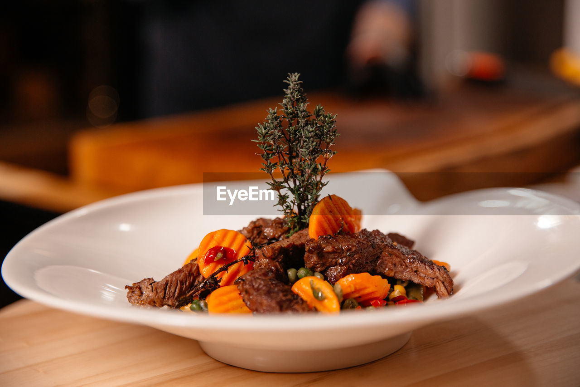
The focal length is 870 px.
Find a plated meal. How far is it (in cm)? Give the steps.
Location: (299, 241)
Endpoints: (128, 285), (447, 264)
Span in pixels = sqrt((447 - 128)^2 + (285 - 264)^2) = 320 px
Physical span ≈ 16.1 cm
Depth = focal length * physical span / span in pixels = 870 * 16.1 / 320 = 43.8 cm
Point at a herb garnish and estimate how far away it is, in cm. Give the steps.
Location: (296, 153)
Endpoints: (296, 72), (296, 231)
Span in pixels = 231 - 72 = 159 px
Physical span ≈ 8.0 cm
Depth = focal length * physical span / span in pixels = 870 * 8.0 / 159 = 43.8 cm
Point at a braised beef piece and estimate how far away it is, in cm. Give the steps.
Location: (374, 260)
Endpoints: (306, 247), (450, 276)
Span in pixels = sqrt((450 - 306)^2 + (276 - 247)^2) = 147 px
Physical span ≈ 7.3 cm
Depth = focal length * physical span / span in pixels = 870 * 7.3 / 147 = 43.2 cm
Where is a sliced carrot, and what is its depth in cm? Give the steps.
Location: (226, 258)
Endpoints: (223, 286), (225, 229)
Span in pixels = sqrt((225 - 223)^2 + (286 - 229)^2) = 57 px
Physical span ≈ 2.9 cm
Depth = focal length * physical span / span in pixels = 870 * 2.9 / 57 = 44.3 cm
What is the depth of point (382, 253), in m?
0.44
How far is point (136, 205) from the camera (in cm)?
52.7
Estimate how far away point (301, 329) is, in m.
0.34
